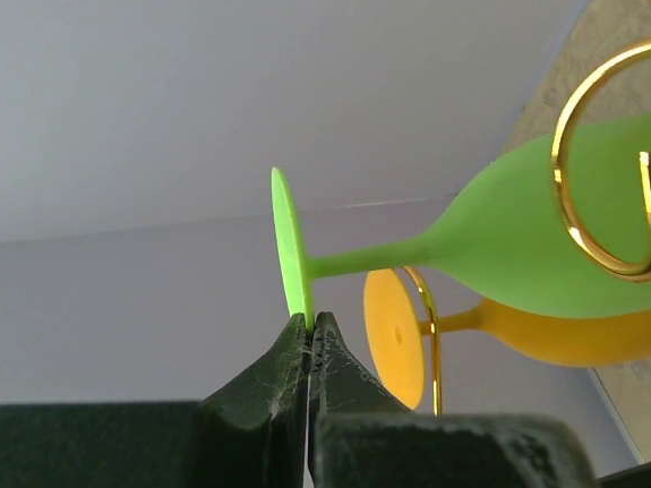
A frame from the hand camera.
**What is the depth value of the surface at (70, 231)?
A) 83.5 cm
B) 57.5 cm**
B) 57.5 cm

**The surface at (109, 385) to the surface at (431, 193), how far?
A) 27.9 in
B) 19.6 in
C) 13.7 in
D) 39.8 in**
B) 19.6 in

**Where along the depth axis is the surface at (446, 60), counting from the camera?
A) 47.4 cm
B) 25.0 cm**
A) 47.4 cm

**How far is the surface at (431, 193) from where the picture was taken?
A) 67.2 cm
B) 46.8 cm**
A) 67.2 cm

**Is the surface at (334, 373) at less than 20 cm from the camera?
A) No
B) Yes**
B) Yes

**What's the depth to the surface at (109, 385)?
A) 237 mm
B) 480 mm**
B) 480 mm

